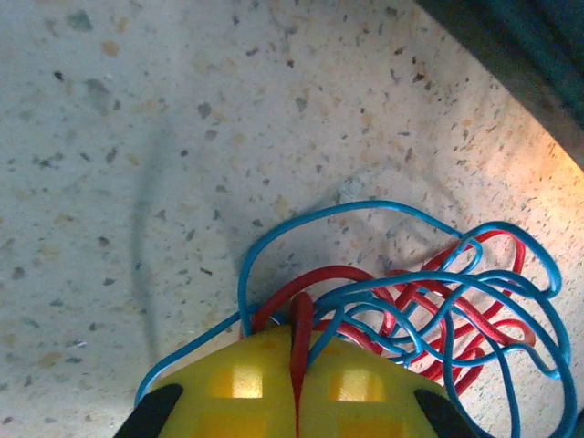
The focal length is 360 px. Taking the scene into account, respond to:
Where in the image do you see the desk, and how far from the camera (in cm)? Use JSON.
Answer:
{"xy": [137, 137], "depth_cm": 6.0}

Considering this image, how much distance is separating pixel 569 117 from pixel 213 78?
6.5 centimetres

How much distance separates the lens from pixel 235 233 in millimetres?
76

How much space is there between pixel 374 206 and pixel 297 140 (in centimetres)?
2.9

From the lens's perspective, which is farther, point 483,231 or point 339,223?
point 483,231

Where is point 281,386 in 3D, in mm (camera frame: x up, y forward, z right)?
(-30, 64, -2)

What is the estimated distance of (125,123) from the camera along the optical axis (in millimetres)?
59

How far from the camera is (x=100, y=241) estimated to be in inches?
2.51

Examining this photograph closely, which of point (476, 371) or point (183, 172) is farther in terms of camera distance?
point (476, 371)

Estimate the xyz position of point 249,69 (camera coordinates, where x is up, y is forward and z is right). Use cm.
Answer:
(2.7, 6.5, -0.8)

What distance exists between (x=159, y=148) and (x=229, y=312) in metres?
0.041

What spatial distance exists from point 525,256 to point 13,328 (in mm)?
166

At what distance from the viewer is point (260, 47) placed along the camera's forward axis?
64 millimetres

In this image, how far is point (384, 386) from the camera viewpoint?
6.4 cm

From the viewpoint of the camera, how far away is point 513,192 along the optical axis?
0.400 feet

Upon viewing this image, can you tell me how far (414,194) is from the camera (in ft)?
0.323

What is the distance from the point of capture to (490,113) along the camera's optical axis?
10.1 centimetres

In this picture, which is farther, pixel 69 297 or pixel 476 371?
pixel 476 371

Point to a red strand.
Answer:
(299, 319)
